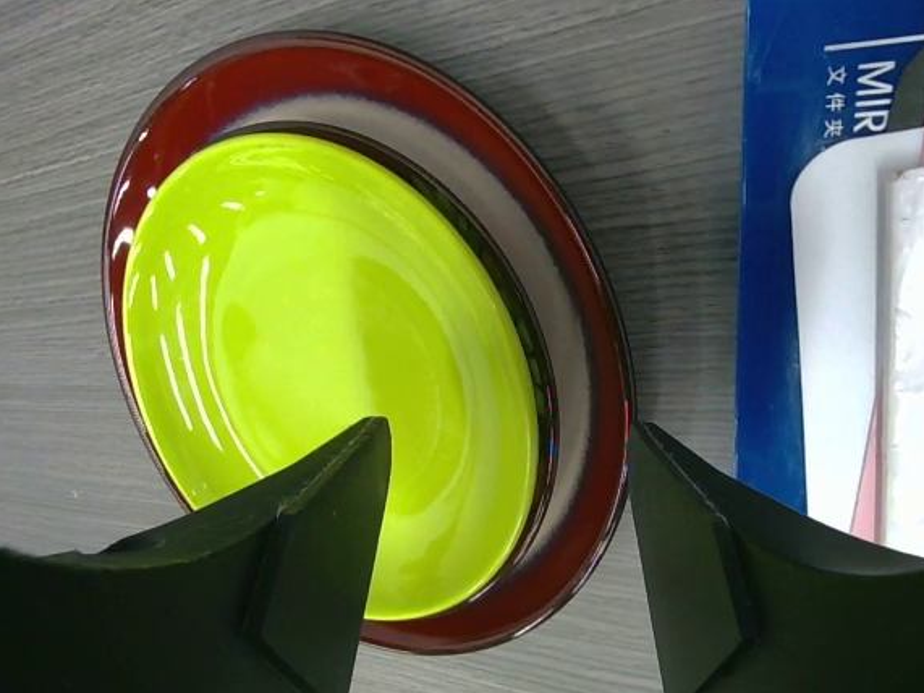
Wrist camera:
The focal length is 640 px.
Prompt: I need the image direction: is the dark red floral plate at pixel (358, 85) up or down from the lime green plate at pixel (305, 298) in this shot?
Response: up

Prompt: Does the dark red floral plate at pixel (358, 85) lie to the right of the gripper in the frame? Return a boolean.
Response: false

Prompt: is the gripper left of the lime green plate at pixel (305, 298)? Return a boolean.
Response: false

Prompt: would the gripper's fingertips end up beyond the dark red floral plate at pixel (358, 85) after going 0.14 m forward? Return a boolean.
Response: true

